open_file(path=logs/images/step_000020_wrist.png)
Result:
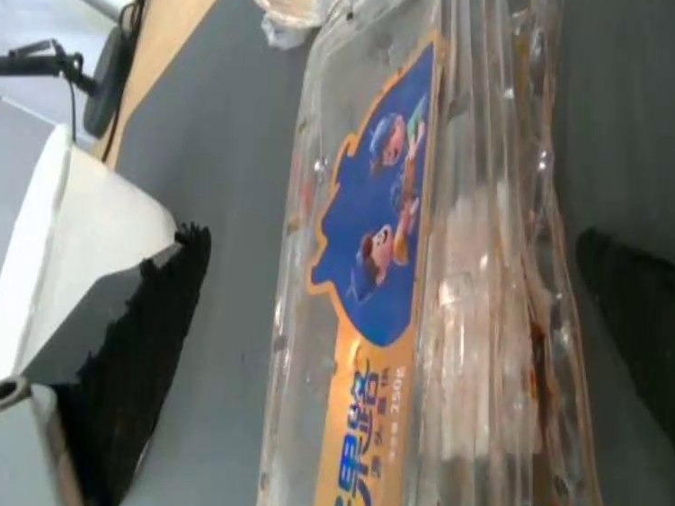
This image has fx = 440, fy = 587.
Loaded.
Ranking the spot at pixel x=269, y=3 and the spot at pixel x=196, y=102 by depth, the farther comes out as the spot at pixel x=196, y=102.
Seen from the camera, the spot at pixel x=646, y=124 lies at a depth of 11.2 cm.
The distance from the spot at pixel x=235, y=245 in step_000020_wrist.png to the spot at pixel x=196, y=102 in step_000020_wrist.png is 16.4 cm.
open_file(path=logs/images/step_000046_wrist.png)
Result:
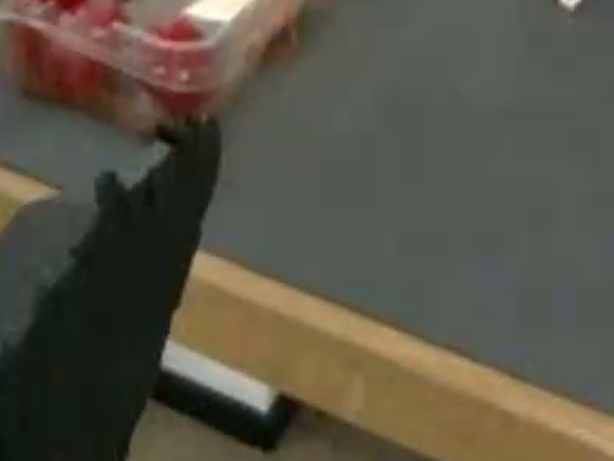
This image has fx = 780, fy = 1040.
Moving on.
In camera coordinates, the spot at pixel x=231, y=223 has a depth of 25.5 cm.
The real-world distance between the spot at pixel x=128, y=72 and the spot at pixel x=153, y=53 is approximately 1.0 cm.
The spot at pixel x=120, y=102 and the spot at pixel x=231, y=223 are 5.5 cm apart.
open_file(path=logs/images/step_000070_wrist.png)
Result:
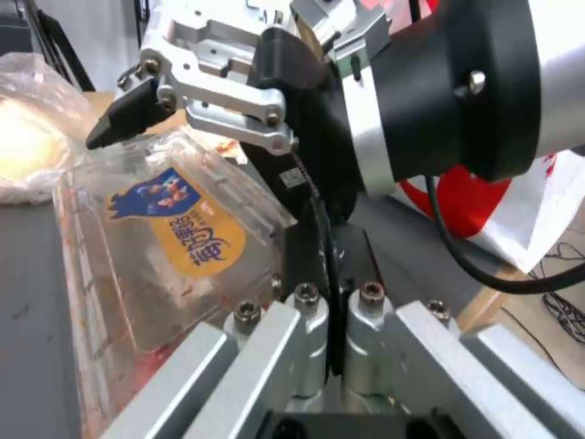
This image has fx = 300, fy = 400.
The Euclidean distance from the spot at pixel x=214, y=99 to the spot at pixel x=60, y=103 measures 23.6 cm.
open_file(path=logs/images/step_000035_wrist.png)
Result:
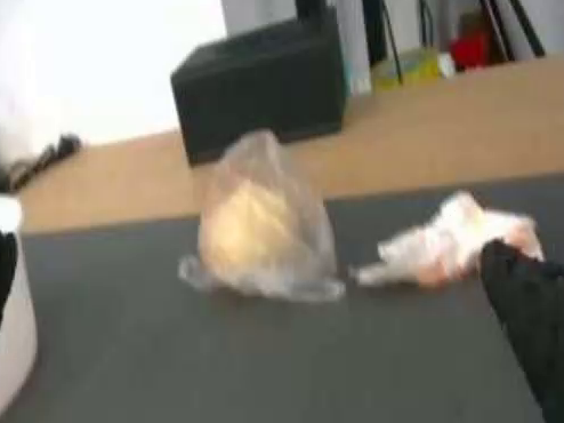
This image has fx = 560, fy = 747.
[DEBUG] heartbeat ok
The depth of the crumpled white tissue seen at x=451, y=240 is 40.5 cm.
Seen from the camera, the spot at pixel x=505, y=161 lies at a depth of 52.9 cm.
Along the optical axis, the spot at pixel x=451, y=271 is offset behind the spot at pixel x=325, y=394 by 5.7 cm.
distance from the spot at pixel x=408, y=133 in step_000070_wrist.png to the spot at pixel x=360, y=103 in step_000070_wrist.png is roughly 2.1 cm
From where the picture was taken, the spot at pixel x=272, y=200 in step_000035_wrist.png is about 43.7 cm away.
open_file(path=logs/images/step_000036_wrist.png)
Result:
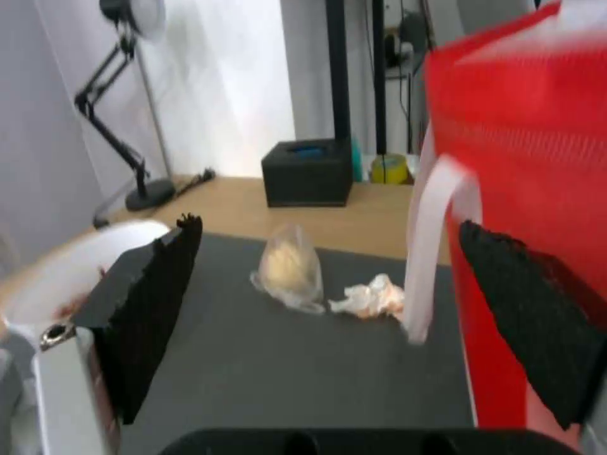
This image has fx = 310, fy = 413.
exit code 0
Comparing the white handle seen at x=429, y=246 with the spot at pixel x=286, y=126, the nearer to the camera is the white handle seen at x=429, y=246.
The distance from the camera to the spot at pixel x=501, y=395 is 15.4 cm.
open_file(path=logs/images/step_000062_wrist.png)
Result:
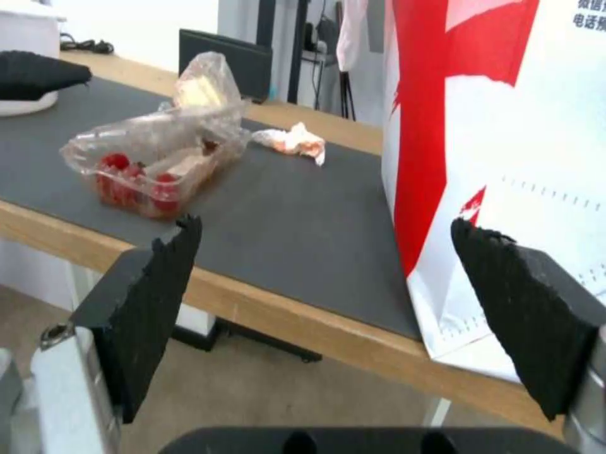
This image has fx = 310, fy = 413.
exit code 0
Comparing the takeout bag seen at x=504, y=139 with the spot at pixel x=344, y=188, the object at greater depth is the spot at pixel x=344, y=188.
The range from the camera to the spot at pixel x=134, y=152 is 32.0 cm.
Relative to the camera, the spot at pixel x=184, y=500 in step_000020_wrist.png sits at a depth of 25.2 cm.
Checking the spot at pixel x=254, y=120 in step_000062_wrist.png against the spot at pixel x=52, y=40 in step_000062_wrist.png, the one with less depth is the spot at pixel x=52, y=40 in step_000062_wrist.png.
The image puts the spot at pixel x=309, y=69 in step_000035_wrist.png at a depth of 67.0 cm.
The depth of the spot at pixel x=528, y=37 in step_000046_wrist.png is 38.0 cm.
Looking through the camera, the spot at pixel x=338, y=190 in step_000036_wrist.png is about 71.5 cm away.
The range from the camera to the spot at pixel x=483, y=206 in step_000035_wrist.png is 47.2 cm.
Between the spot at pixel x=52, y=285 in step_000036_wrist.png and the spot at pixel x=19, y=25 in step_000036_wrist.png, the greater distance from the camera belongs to the spot at pixel x=19, y=25 in step_000036_wrist.png.
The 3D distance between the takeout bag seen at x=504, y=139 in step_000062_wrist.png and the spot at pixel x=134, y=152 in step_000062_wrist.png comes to 32.5 cm.
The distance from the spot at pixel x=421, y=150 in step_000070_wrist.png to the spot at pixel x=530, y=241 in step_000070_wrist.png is 19.0 cm.
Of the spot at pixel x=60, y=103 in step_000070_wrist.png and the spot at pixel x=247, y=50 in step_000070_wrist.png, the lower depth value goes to the spot at pixel x=247, y=50 in step_000070_wrist.png.
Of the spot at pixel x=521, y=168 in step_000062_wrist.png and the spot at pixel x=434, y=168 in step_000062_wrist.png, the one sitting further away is the spot at pixel x=434, y=168 in step_000062_wrist.png.
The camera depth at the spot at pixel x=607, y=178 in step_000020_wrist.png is 11.7 cm.
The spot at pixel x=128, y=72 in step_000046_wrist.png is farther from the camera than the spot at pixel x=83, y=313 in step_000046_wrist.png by 16.8 cm.
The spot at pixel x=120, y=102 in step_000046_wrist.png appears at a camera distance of 27.8 cm.
